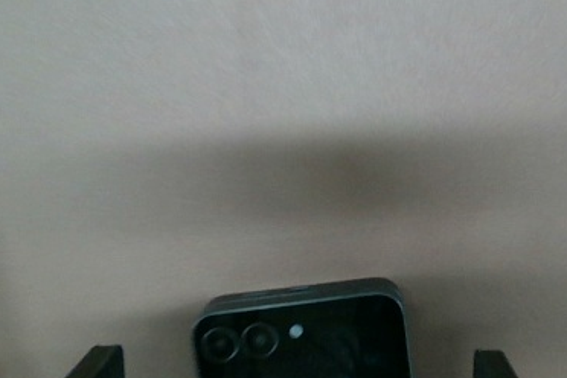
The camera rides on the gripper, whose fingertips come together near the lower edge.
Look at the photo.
Q1. Can you tell how far the phone at (304, 368) is from the camera? Roughly is fine.
A1. 8 inches

